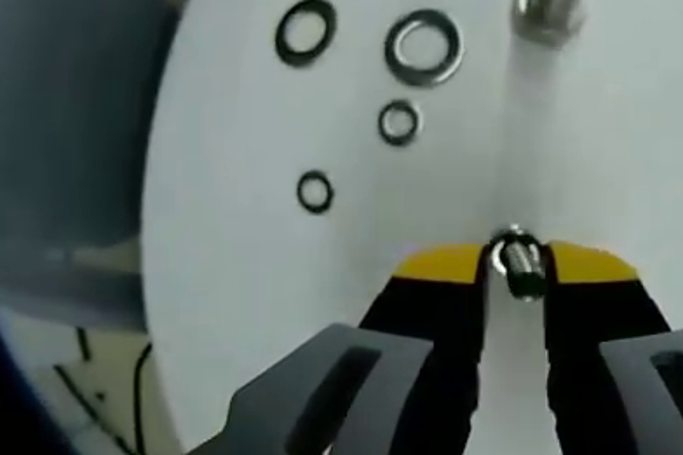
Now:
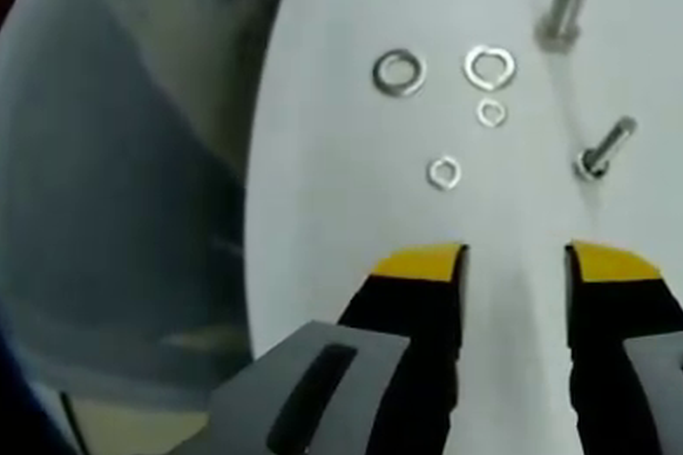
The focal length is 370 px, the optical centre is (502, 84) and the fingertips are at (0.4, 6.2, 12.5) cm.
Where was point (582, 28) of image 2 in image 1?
[587, 16]
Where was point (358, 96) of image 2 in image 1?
[257, 59]
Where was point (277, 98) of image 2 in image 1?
[190, 45]
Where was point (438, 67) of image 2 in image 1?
[356, 32]
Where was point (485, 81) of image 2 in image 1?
[413, 63]
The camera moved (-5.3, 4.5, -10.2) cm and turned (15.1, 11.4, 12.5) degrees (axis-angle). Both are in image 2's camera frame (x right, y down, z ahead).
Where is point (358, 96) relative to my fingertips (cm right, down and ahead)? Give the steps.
Same point in image 1: (257, 59)
Lens distortion: too large to triangulate
Depth: about 22.2 cm
Right of the camera: about -9.2 cm
Down from the camera: about 0.8 cm
Offset = (right, down, depth) - fingertips = (-9.2, 0.8, 22.2) - (0.4, 6.2, 12.5) = (-9.6, -5.4, 9.7) cm
Between the fingers? no
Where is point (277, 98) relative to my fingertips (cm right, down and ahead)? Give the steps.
Same point in image 1: (190, 45)
Lens distortion: too large to triangulate
Depth: about 21.3 cm
Right of the camera: about -14.9 cm
Down from the camera: about 1.0 cm
Offset = (right, down, depth) - fingertips = (-14.9, 1.0, 21.3) - (0.4, 6.2, 12.5) = (-15.3, -5.2, 8.8) cm
Between the fingers? no
